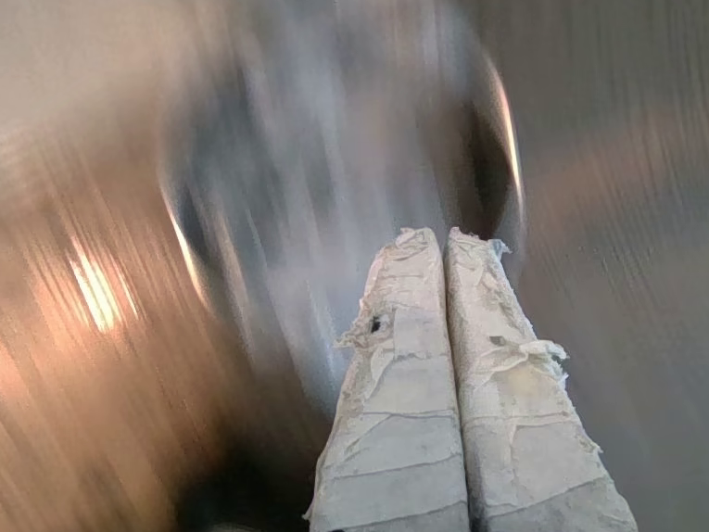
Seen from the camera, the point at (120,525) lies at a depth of 77.1 cm.
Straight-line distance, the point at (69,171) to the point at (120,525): 44.9 cm.
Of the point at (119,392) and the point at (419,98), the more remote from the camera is the point at (119,392).
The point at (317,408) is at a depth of 70.4 cm.
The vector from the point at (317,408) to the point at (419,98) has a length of 36.7 cm.
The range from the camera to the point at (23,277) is 68.4 cm.
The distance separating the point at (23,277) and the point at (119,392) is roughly 16.6 cm.
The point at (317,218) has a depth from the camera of 64.9 cm.
